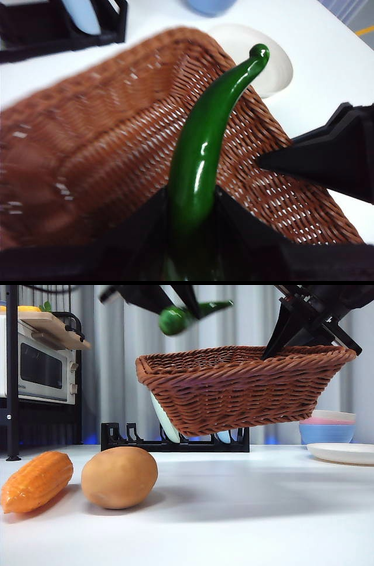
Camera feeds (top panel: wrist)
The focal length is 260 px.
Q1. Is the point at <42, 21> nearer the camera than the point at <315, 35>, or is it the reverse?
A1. the point at <42, 21>

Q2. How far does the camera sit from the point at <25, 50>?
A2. 414 millimetres

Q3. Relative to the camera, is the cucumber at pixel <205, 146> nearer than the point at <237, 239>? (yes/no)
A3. no

